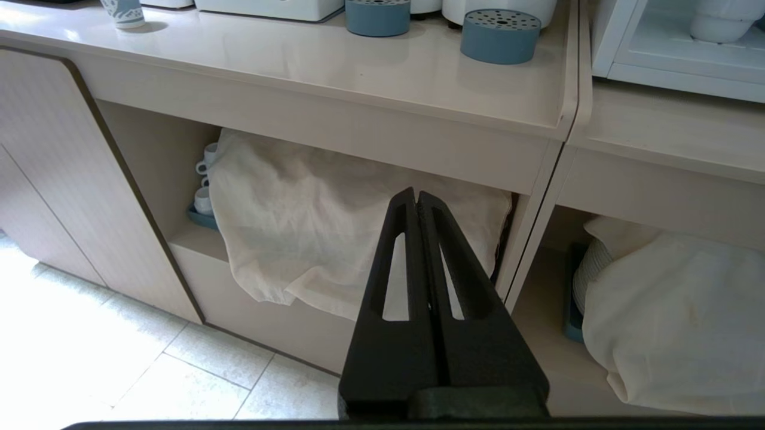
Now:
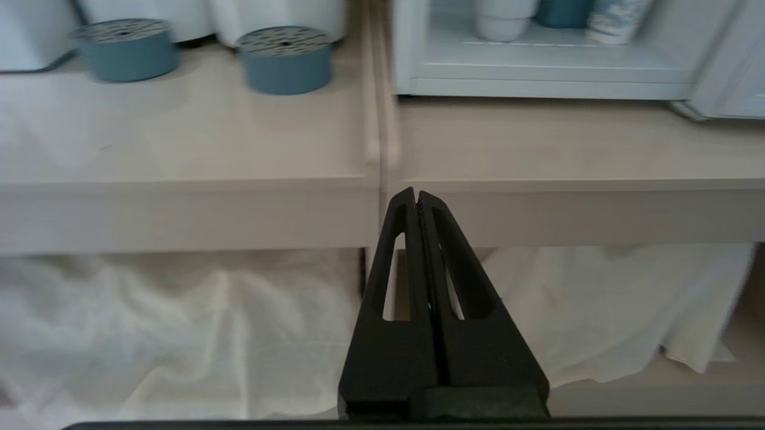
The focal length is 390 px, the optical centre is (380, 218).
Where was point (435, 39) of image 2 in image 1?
[644, 33]
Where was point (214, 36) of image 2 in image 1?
[440, 12]
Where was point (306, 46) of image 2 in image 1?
[519, 26]
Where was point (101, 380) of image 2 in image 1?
[278, 262]
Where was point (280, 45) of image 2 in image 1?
[497, 23]
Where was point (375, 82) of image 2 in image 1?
[576, 61]
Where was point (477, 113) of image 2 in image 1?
[667, 104]
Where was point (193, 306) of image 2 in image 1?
[361, 224]
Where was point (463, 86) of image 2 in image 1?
[660, 77]
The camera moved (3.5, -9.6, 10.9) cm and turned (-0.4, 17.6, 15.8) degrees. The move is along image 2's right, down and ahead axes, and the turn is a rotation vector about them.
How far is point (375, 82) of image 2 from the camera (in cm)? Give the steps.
In image 1: (576, 61)
Lens distortion: small
With the camera's turn undone = (576, 61) rotated by (0.4, -17.6, -15.8) degrees = (399, 42)
Shift in y = 42 - 82 = -40 px
Pixels from centre = 42 - 218 = -176 px
Depth = (focal length * move down - pixels from centre * move ahead) / shift = (390 * (-9.6) - (-176) * 10.9) / (-40) = (-3744 - (-1918.4)) / (-40) = -1825.6 / (-40) = 45.6 cm
